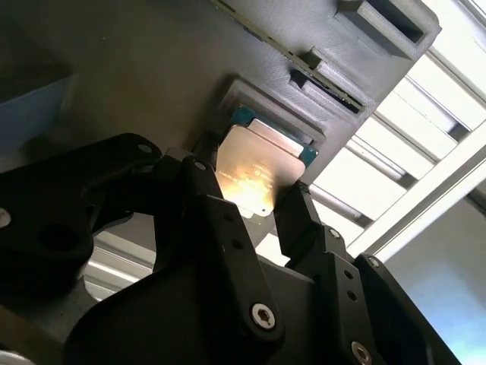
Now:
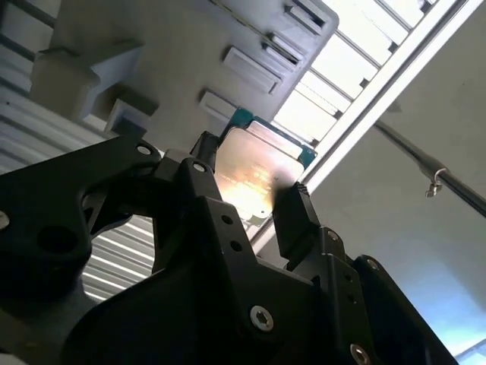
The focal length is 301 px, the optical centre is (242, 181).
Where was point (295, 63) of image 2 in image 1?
[357, 111]
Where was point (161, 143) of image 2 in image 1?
[121, 227]
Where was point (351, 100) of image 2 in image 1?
[434, 160]
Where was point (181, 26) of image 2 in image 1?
[140, 40]
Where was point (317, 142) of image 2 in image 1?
[371, 220]
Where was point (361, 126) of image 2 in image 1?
[446, 199]
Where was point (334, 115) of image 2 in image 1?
[403, 183]
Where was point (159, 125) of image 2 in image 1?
hidden
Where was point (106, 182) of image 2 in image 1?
on the gripper
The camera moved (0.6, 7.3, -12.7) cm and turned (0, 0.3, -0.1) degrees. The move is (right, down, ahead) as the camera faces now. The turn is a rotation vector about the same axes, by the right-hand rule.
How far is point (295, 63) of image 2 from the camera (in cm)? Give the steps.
In image 1: (357, 111)
Lens distortion: small
Without the rotation = (357, 111) rotated by (0, -0.3, 0.1) degrees = (355, 111)
Disparity in x = 355 - 295 = 60 px
Pixels from centre = 355 - 242 = 113 px
Depth = (focal length * move right - pixels from centre * move ahead) / disparity = (301 * 0.6 - 113 * (-12.7)) / 60 = (180.6 - (-1435.1)) / 60 = 1615.7 / 60 = 26.9 cm
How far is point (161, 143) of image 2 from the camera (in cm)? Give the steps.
In image 1: (121, 227)
Lens distortion: small
Without the rotation = (121, 227) rotated by (0, -0.3, 0.1) degrees = (119, 227)
Disparity in y = 227 - 143 = 84 px
Pixels from centre = 227 - 181 = 46 px
Depth = (focal length * move down - pixels from centre * move ahead) / disparity = (301 * 7.3 - 46 * (-12.7)) / 84 = (2197.3 - (-584.2)) / 84 = 2781.5 / 84 = 33.1 cm
